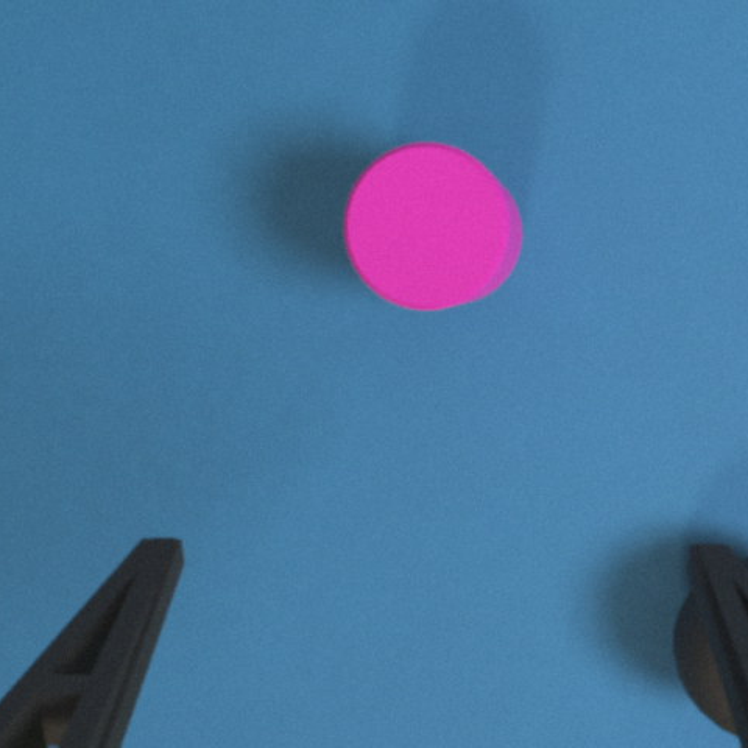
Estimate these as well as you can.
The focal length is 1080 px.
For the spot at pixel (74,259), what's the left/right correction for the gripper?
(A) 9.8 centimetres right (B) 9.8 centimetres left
B
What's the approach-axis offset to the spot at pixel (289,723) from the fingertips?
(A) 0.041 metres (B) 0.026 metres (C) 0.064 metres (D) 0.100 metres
D
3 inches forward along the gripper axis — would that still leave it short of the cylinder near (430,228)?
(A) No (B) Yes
B
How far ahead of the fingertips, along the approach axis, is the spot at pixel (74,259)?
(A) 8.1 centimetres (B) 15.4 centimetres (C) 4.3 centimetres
B
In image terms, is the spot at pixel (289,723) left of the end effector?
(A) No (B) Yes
B
